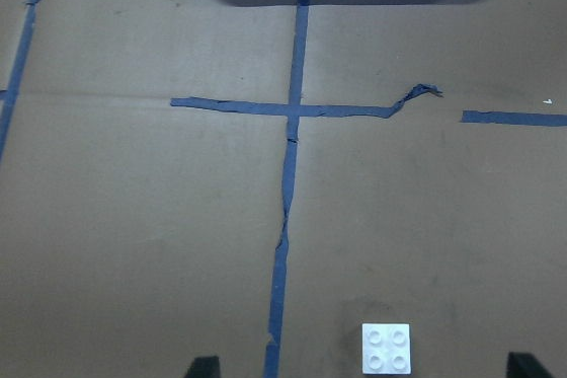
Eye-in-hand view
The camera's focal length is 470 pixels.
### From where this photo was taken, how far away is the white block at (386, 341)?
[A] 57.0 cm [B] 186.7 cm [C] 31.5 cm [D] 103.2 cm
C

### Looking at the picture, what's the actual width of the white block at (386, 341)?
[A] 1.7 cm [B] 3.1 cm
B

